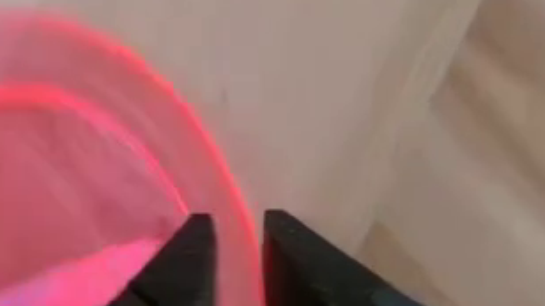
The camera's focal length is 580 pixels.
Question: camera to pixel column 452, row 145 distance pls
[A] 47.0 centimetres [B] 26.8 centimetres
Answer: B

Question: How far does pixel column 512, row 149 lie from the point of view of this shot?
[A] 26.2 centimetres [B] 42.2 centimetres
Answer: A

Question: Depth reading at pixel column 510, row 94?
[A] 46.9 centimetres [B] 26.5 centimetres [C] 83.2 centimetres
Answer: B

Question: Depth to pixel column 430, row 183, please.
[A] 57.9 centimetres [B] 39.4 centimetres [C] 18.2 centimetres [D] 26.8 centimetres
Answer: D

